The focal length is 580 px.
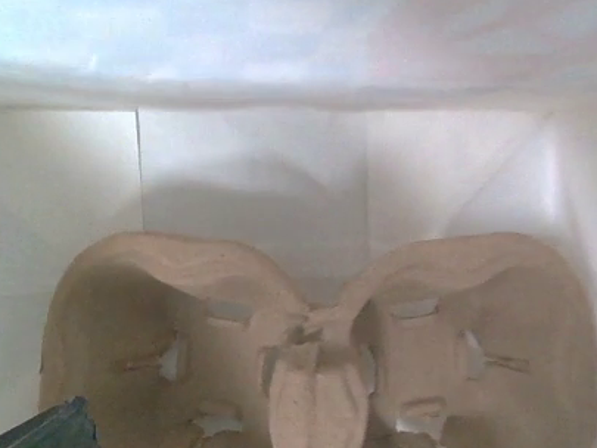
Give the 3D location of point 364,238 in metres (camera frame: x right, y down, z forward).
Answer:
(0.031, 0.006, 0.263)

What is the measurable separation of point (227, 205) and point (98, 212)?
0.054 m

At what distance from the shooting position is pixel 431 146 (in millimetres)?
267

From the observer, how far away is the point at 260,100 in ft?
0.812

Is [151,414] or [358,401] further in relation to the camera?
[151,414]

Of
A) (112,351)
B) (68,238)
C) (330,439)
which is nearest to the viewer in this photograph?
(330,439)

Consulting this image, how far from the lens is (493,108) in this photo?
26.0cm

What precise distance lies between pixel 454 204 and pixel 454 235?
0.048 feet

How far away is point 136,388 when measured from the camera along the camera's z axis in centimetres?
22.3

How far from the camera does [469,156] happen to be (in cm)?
26.9

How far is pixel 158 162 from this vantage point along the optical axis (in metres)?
0.255

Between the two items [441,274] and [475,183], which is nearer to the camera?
[441,274]

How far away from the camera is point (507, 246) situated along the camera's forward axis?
0.199m

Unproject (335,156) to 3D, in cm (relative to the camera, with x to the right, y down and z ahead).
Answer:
(1.7, -3.0, 26.3)

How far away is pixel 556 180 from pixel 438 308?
0.324 ft

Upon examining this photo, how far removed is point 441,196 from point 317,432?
0.433ft

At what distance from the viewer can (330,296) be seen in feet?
0.857
